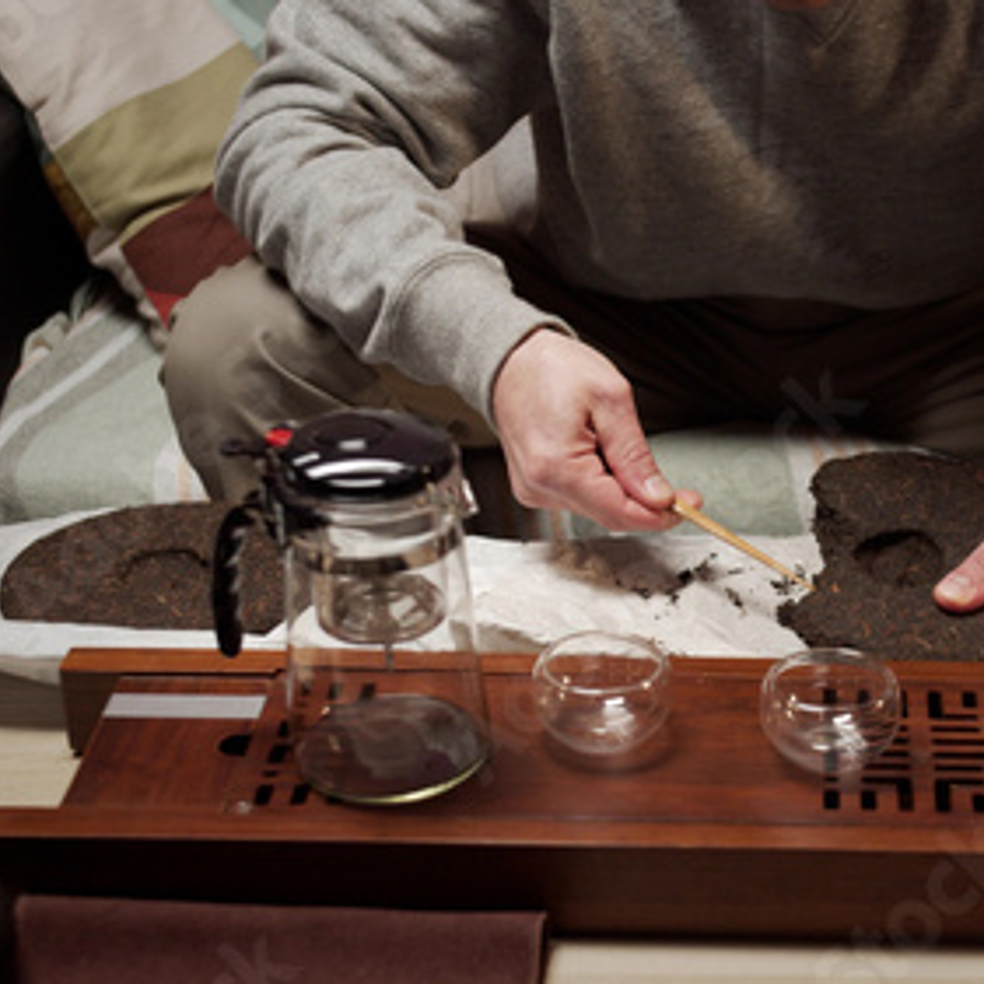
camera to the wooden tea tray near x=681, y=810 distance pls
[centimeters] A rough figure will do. Its depth is about 100 centimeters.
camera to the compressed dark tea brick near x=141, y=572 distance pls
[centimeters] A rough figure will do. Its depth is about 122 centimeters.
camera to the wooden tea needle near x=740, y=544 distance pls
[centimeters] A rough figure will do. Its depth is about 116 centimeters.
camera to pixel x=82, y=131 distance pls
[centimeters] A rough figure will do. Its depth is about 160 centimeters.
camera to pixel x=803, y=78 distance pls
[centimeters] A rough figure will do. Its depth is about 133 centimeters.
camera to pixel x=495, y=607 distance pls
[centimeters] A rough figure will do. Its depth is about 117 centimeters.
